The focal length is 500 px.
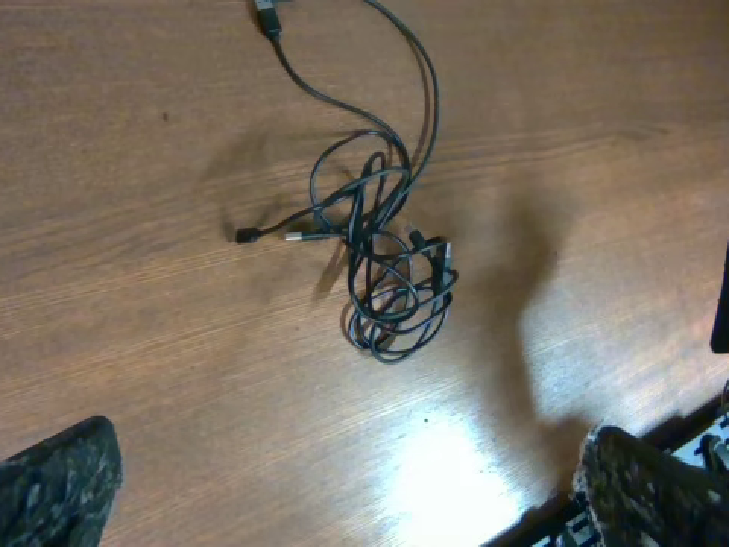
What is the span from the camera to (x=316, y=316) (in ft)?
1.24

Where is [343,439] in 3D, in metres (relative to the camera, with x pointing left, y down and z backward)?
(0.016, 0.128, -0.379)

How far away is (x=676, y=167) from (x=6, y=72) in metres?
0.65

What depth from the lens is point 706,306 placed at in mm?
582

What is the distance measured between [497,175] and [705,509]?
0.42m

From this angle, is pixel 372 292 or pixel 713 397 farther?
pixel 713 397

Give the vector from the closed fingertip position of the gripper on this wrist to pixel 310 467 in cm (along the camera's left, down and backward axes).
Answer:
(3.9, 11.0, -27.1)

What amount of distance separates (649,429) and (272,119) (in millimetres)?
493

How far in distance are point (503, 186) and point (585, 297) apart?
145mm

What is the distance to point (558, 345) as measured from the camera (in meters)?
0.48

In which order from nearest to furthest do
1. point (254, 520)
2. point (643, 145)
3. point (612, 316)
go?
point (254, 520) < point (612, 316) < point (643, 145)

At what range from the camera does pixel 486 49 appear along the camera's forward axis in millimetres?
470

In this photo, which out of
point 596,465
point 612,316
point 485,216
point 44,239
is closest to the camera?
point 596,465

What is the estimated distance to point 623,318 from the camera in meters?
0.52

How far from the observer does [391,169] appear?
1.313 feet

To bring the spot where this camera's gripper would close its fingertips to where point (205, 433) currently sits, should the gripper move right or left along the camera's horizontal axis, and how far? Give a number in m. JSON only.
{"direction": "left", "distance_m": 0.108}

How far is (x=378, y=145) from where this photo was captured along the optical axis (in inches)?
16.23

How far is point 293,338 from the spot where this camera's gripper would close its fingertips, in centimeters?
27.9

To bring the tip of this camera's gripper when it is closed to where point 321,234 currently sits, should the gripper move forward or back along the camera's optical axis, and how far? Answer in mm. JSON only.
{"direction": "forward", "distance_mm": 270}

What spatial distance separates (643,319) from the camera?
0.53 metres

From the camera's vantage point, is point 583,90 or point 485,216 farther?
point 583,90

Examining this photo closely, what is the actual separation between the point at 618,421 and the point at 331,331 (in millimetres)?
331

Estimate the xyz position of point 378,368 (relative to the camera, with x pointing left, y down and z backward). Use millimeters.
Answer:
(-12, 76, -396)

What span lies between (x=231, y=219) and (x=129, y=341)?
107 mm

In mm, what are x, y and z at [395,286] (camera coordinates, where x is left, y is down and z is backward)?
(-26, 11, -406)

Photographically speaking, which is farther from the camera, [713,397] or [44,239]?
[713,397]

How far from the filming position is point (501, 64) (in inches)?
18.76
